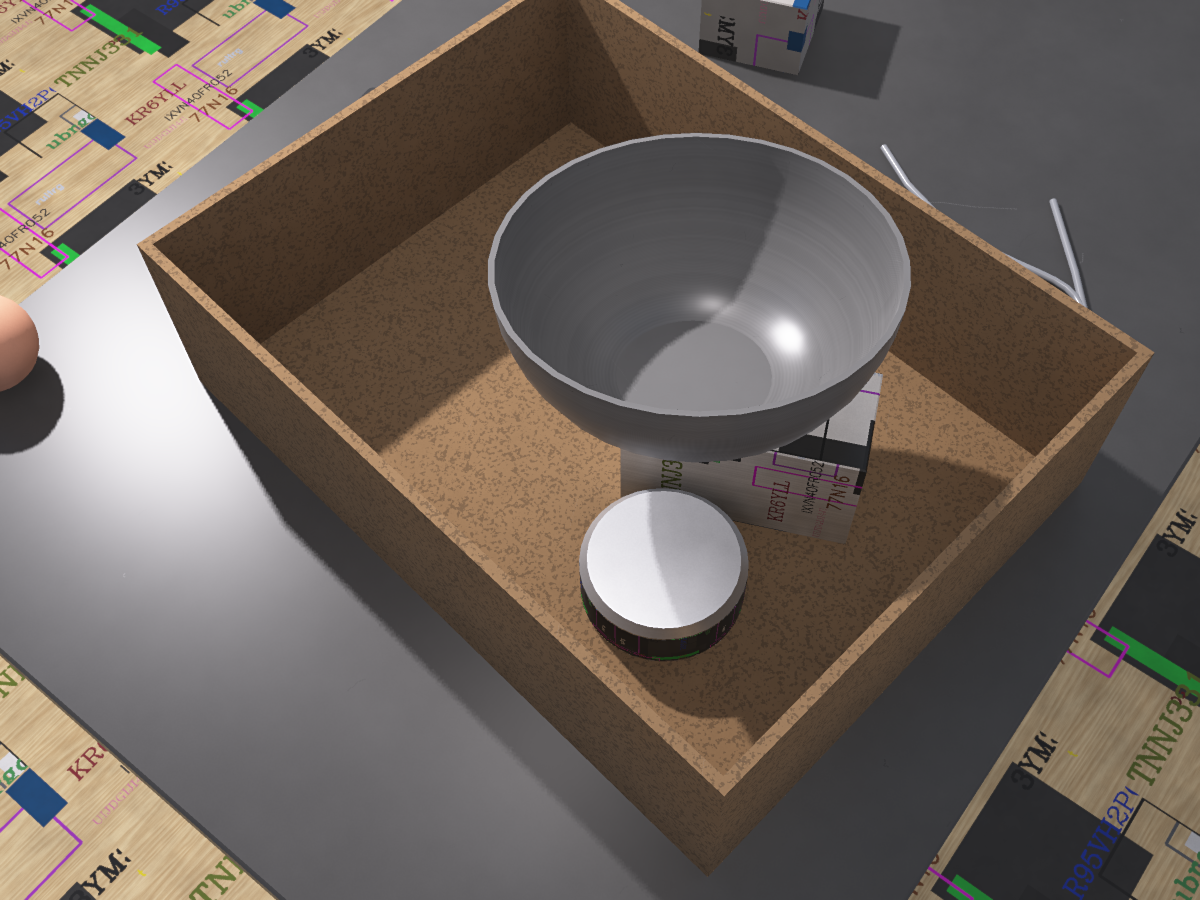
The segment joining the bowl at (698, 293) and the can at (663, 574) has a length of 15 centimetres.
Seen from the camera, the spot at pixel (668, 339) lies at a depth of 69 centimetres.
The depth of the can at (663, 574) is 67 centimetres.
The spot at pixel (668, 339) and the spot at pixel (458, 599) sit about 17 centimetres from each other.
